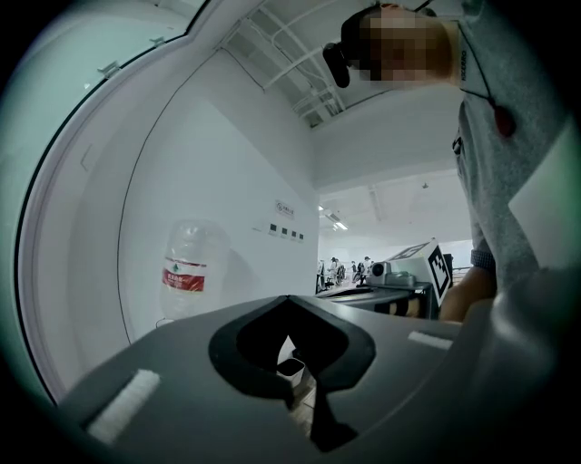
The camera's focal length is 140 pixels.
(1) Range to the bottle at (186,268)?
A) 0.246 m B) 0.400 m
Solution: B) 0.400 m
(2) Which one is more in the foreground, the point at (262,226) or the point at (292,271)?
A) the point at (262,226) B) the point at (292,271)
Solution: A) the point at (262,226)
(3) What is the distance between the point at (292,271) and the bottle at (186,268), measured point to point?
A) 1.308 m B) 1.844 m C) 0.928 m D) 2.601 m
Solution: C) 0.928 m
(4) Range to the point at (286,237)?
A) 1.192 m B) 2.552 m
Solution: A) 1.192 m
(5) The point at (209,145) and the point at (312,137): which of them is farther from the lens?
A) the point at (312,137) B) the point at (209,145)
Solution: A) the point at (312,137)
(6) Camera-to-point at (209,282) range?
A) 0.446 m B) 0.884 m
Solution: A) 0.446 m
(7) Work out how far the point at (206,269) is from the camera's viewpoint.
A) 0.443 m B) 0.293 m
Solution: A) 0.443 m
